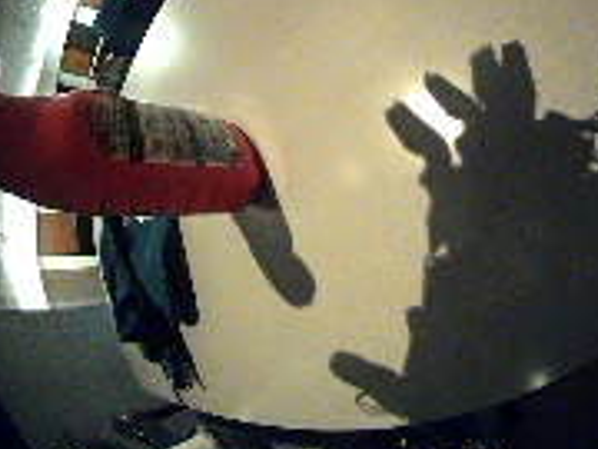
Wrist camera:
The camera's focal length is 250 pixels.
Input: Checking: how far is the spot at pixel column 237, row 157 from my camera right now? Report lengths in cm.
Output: 17.6 centimetres
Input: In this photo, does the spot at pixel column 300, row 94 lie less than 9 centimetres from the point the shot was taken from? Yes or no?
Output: no
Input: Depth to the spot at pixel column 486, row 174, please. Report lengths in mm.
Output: 93 millimetres
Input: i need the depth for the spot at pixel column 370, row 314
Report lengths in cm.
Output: 14.8 centimetres
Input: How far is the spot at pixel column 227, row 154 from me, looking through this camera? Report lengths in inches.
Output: 6.7 inches
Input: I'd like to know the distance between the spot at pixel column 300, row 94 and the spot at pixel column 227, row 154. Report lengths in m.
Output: 0.066 metres
